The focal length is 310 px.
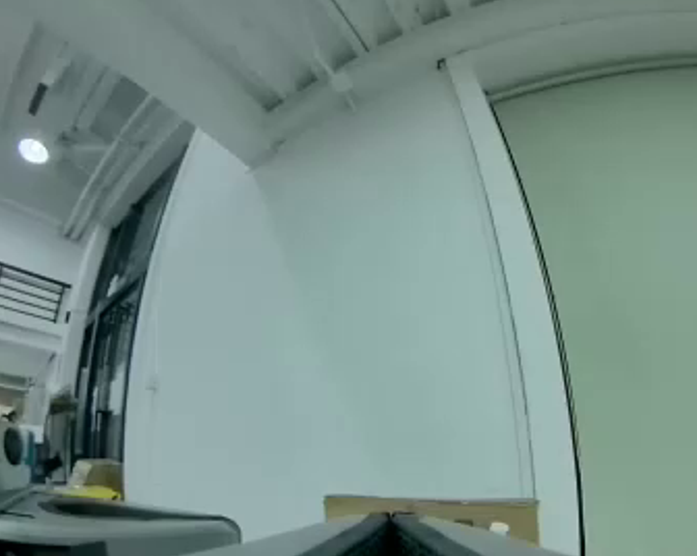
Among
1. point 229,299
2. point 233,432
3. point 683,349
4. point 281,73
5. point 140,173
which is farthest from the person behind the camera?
point 140,173

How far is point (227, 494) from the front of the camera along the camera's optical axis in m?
1.012

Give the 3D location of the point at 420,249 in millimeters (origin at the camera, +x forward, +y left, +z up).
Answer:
(1005, -228, 95)

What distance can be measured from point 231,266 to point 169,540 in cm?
159.5

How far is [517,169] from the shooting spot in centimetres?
113.9

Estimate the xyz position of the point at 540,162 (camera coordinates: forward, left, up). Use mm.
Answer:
(1097, -724, 485)

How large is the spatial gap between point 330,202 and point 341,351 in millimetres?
665

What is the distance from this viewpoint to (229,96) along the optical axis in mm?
1700

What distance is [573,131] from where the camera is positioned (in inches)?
42.39

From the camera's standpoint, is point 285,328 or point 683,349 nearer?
point 683,349

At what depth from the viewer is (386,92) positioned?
1526 mm

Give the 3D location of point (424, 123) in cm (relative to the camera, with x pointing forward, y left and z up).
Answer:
(127.7, -29.7, 65.8)

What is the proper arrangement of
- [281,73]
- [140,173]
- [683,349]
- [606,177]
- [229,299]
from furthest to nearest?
[140,173] → [281,73] → [229,299] → [606,177] → [683,349]

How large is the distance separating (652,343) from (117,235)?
595.4cm

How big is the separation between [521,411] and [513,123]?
1238 mm

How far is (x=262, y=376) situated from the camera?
1153 mm

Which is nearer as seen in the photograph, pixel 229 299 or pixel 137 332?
pixel 229 299

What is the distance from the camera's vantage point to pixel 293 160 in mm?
1685

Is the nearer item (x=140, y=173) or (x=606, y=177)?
(x=606, y=177)

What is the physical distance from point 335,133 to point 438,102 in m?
0.531

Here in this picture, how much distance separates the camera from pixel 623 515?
0.470 m

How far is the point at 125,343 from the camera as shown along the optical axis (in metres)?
2.847

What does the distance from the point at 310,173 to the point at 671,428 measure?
67.12 inches
